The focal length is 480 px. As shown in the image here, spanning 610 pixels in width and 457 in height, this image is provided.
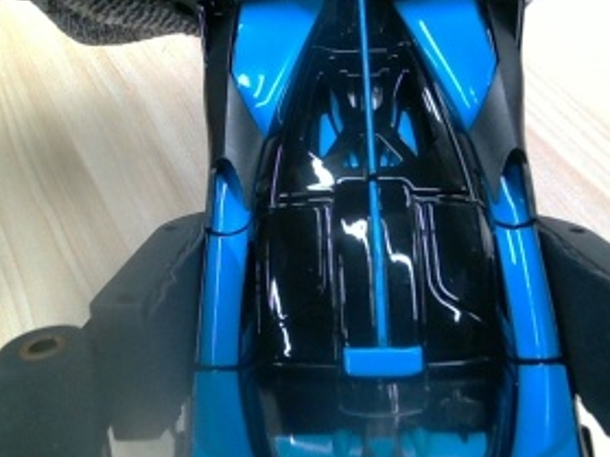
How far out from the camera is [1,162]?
24.5cm

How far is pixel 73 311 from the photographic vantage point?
0.670ft

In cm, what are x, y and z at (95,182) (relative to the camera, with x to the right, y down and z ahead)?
(-10.1, -2.2, 23.3)

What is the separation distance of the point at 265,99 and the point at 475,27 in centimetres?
4.0

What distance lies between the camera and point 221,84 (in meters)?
0.087

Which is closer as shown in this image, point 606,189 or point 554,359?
point 554,359

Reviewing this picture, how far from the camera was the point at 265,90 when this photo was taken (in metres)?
0.085

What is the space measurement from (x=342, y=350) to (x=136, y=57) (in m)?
0.244

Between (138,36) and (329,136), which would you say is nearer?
(329,136)

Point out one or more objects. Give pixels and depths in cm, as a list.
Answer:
- car (370, 239): 8.0 cm
- cloth (97, 14): 14.0 cm

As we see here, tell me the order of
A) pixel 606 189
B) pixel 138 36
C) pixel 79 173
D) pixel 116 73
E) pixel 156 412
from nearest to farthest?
pixel 156 412, pixel 138 36, pixel 606 189, pixel 79 173, pixel 116 73

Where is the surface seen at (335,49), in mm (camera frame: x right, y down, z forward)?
(6, -33, 87)

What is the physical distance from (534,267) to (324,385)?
0.131 feet

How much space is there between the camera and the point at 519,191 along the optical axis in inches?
3.17

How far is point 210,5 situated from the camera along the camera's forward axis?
0.092 meters

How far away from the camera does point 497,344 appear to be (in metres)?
0.078

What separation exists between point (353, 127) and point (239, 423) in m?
0.053

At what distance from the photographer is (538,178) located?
20.4 centimetres
